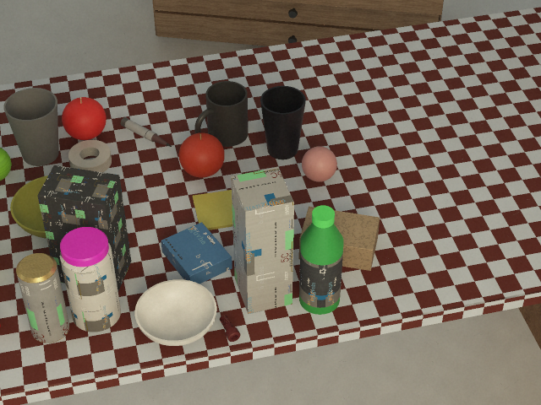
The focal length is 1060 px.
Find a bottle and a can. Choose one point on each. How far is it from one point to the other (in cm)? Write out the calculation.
Bottle: at (320, 263), depth ≈ 142.9 cm
Can: at (43, 297), depth ≈ 139.7 cm
Difference across the image ≈ 37.0 cm
Depth difference = 142.9 − 139.7 = 3.2 cm
Straight-line distance = √(difference across the image² + depth difference²) = √(37.0² + 3.2²) = 37.1 cm
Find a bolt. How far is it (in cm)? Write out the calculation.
Pixel: (230, 329)
Edge pixels: (223, 315), (235, 340)
Size in pixels = √((235 − 223)² + (340 − 315)²) = 28 px
True size ≈ 3.9 cm
Depth = focal length × true size ÷ size in pixels = 1060 × 3.9 ÷ 28 = 147.6 cm
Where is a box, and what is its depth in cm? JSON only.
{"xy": [84, 207], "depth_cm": 142.2}
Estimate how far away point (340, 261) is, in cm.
144.7
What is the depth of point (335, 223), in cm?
157.1
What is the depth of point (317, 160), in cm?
166.3
